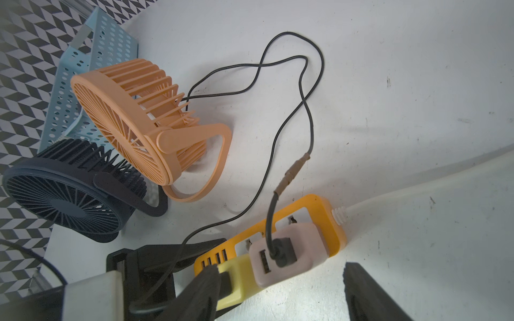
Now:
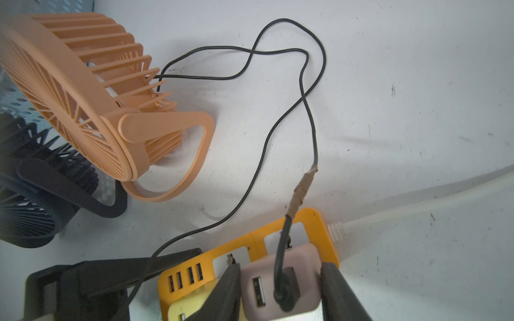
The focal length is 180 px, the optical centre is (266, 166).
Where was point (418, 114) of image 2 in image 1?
[414, 102]
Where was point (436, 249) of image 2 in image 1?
[438, 231]
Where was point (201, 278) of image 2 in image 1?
[225, 260]
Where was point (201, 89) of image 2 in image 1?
[219, 104]
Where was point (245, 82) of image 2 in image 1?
[255, 93]
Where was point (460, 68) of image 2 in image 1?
[457, 51]
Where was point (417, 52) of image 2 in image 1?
[411, 42]
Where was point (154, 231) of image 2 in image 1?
[188, 226]
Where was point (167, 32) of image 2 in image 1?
[191, 60]
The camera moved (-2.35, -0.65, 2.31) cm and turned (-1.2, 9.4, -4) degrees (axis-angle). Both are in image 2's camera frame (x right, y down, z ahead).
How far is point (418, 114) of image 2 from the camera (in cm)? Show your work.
In image 1: (414, 102)
Lens distortion: small
Corrected for the turn = (414, 102) rotated by (1.2, -9.4, 4) degrees = (374, 113)
Disparity in x = 374 - 418 = -44 px
Pixels from centre = 374 - 266 = 108 px
Depth = (focal length * move right - pixels from centre * move ahead) / disparity = (180 * (-2.35) - 108 * 2.31) / (-44) = (-423 - 249.48) / (-44) = -672.48 / (-44) = 15.3 cm
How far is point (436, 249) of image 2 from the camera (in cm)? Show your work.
In image 1: (438, 231)
Lens distortion: small
Corrected for the turn = (438, 231) rotated by (1.2, -9.4, 4) degrees = (384, 228)
Disparity in x = 384 - 436 = -52 px
Pixels from centre = 384 - 266 = 118 px
Depth = (focal length * move right - pixels from centre * move ahead) / disparity = (180 * (-2.35) - 118 * 2.31) / (-52) = (-423 - 272.58) / (-52) = -695.58 / (-52) = 13.4 cm
